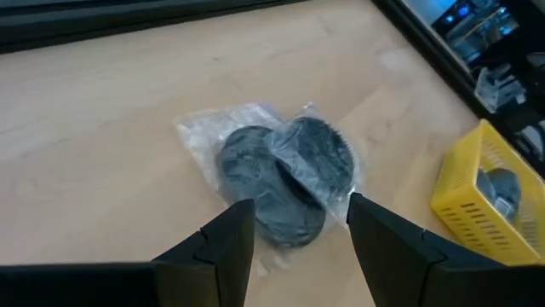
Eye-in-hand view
the yellow basket at pixel (509, 243) lateral side relative to the gripper = Right.
the yellow basket at pixel (509, 243) offset from the gripper tips along pointing direction = 111 mm.
tool-frame up/down offset to the yellow basket at pixel (509, 243) = 104 mm down.
